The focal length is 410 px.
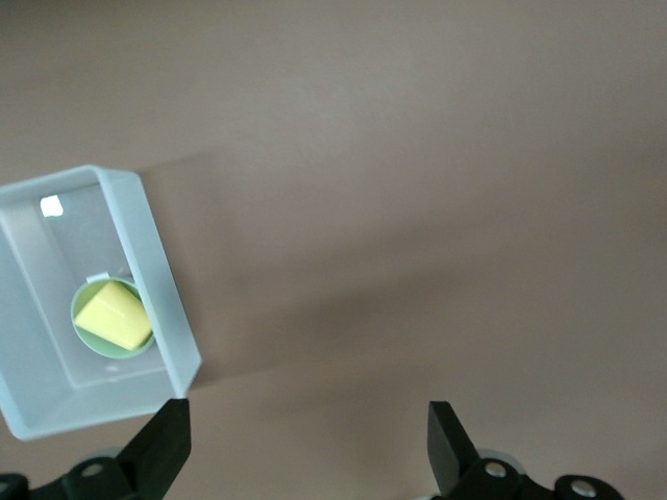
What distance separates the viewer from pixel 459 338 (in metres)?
0.60

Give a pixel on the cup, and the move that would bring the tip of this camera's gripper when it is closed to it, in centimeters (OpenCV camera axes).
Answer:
[114, 315], offset (-28.3, 1.8, 36.5)

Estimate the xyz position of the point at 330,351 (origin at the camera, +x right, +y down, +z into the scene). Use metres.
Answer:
(-0.009, 0.146, 0.609)

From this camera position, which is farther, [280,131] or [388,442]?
[388,442]

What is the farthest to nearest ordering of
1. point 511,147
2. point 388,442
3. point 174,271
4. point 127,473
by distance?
point 388,442 → point 174,271 → point 511,147 → point 127,473

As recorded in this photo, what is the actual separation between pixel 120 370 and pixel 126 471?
605 millimetres

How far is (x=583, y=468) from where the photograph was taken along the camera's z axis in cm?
64.4

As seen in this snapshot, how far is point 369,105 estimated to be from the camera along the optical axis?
0.53 metres

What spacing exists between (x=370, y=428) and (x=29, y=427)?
1.572 feet

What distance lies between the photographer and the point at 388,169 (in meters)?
0.55

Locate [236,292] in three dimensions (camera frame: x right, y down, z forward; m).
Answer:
(-0.148, 0.055, 0.593)

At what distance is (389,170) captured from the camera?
0.55 m

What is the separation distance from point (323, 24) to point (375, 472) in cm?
66.9

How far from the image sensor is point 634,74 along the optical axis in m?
0.51

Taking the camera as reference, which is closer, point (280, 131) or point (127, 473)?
point (127, 473)

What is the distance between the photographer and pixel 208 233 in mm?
574

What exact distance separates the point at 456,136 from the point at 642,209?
0.28 metres

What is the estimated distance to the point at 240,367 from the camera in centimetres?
62.0
